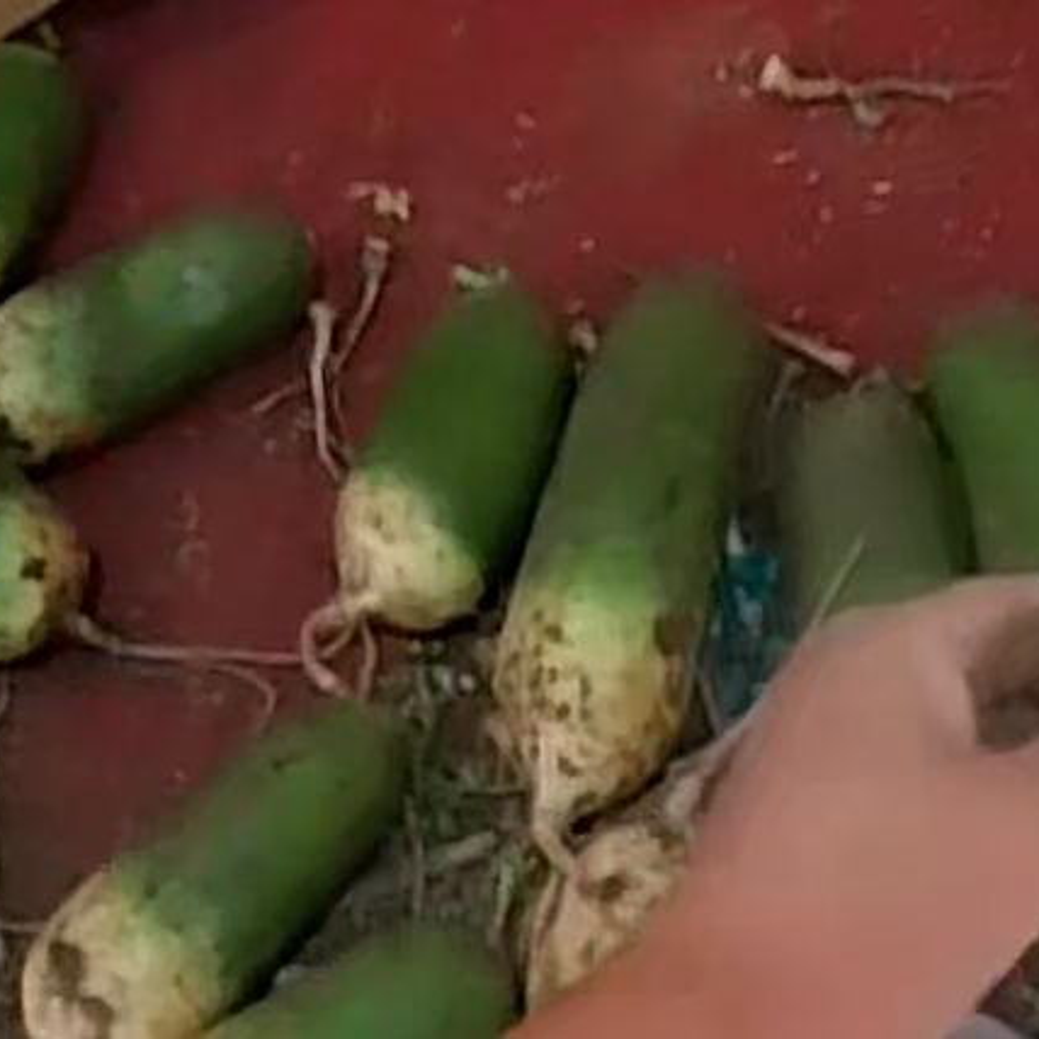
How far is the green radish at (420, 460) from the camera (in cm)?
76.1
